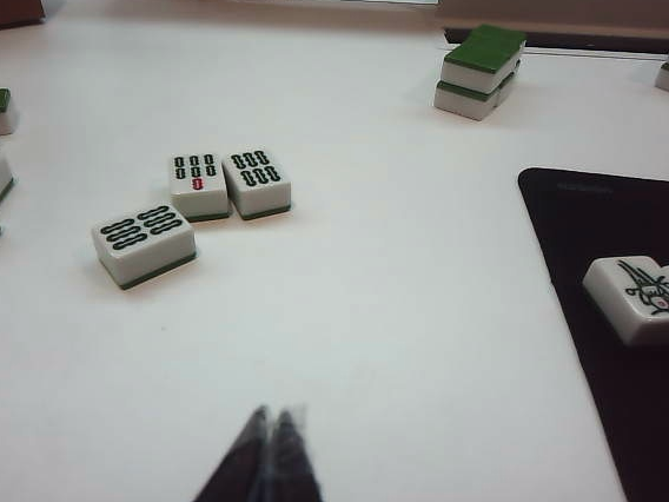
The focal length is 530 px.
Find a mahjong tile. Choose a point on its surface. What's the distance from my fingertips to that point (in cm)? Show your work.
Where the fingertips would meet: pixel (269, 435), depth ≈ 9.5 cm
Mahjong tile: pixel (143, 243), depth ≈ 27.2 cm
Forward = object depth - fingertip depth = 27.2 - 9.5 = 17.7 cm
Right of the fingertips ≈ -8.2 cm
Down from the fingertips ≈ -2.6 cm
Straight-line distance = sqrt(forward^2 + right^2 + down^2) = sqrt(17.7^2 + (-8.2)^2 + (-2.6)^2) = 19.7 cm
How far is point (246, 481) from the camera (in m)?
0.078
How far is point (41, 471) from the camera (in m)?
0.201
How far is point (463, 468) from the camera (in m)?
0.209
